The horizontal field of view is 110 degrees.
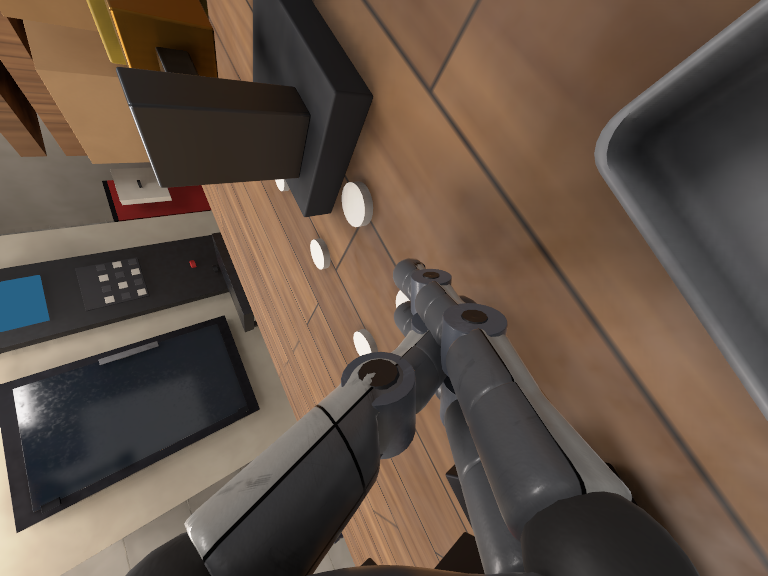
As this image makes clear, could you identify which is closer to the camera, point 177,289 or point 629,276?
point 629,276

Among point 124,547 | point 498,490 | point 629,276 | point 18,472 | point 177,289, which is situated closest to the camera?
point 498,490

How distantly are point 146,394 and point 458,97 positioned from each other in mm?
3600

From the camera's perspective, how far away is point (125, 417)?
2497mm

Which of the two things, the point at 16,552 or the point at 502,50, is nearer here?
the point at 502,50

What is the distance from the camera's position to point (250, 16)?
11.53 inches

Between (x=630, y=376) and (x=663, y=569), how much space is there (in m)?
0.106

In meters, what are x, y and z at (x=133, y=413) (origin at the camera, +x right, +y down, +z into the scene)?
(-2.346, 1.175, 2.529)

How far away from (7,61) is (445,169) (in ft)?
12.422

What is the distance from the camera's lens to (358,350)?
0.987 ft

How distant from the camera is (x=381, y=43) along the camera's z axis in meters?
0.161

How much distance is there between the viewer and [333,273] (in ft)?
1.035

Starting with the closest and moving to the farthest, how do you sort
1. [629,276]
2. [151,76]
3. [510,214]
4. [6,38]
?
[629,276] < [510,214] < [151,76] < [6,38]

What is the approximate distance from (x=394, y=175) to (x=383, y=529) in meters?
0.560

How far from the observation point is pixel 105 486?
89.87 inches

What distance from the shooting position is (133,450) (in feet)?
7.963

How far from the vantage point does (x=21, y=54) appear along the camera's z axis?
2.027 metres

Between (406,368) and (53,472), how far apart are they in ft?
12.246

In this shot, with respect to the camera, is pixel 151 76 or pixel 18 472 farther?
pixel 18 472

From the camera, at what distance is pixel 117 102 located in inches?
74.73

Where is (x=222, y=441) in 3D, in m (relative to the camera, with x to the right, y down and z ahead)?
(-1.672, 1.589, 2.796)

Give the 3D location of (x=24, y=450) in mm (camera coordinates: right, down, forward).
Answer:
(-2907, 1314, 2184)

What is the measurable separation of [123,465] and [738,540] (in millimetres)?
3617
